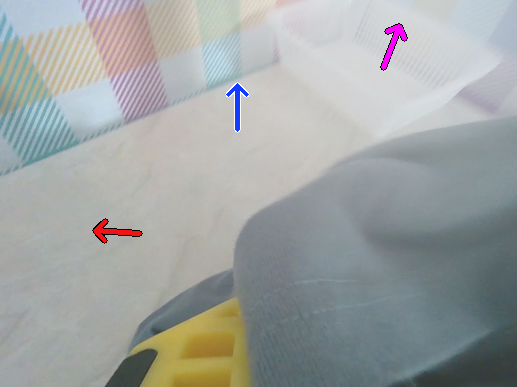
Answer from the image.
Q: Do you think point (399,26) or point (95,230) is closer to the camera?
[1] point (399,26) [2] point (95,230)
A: 2
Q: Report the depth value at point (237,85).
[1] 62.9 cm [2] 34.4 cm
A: 1
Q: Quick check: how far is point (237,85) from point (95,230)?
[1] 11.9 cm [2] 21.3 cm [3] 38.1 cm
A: 3
